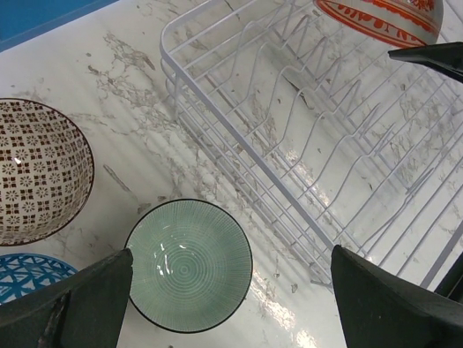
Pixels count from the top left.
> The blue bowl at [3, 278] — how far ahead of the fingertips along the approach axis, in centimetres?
5.3cm
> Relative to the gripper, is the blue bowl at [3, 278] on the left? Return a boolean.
true
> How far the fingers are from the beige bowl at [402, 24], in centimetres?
23.3cm
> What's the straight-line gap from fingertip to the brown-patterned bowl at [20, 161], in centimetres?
25.4cm
